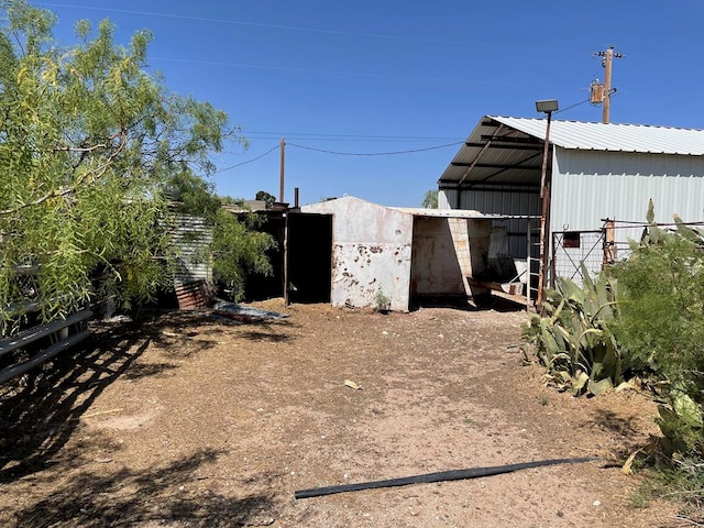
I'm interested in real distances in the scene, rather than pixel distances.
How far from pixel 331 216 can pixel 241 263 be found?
100 inches

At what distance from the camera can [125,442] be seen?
4.34 meters

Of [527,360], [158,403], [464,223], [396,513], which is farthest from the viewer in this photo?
[464,223]

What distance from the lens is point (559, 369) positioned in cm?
633

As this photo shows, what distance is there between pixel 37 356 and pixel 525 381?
593 cm

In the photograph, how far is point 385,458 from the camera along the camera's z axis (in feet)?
13.5

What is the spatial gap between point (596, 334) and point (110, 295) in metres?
6.62

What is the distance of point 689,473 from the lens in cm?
331

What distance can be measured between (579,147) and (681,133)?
7.06 m

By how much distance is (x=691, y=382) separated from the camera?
321 cm

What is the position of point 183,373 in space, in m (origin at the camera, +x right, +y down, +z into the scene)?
(-2.22, 1.44, 6.43)

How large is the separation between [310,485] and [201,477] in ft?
2.75

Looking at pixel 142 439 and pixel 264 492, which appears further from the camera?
pixel 142 439

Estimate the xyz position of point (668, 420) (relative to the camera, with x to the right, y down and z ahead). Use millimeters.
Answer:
(2234, 1107, 3453)

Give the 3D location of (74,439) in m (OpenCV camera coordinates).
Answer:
(-2.48, 1.57, 4.37)

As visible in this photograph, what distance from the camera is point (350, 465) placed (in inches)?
156

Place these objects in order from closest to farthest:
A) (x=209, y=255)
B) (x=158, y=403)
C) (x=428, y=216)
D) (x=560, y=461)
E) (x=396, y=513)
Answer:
1. (x=396, y=513)
2. (x=560, y=461)
3. (x=158, y=403)
4. (x=209, y=255)
5. (x=428, y=216)

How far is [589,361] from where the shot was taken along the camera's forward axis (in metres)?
5.85

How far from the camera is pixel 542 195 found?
11961mm

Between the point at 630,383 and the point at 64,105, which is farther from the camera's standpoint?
the point at 630,383

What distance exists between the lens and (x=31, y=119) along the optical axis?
2.89 metres

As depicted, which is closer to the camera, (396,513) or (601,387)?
(396,513)

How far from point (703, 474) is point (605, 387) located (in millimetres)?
2415
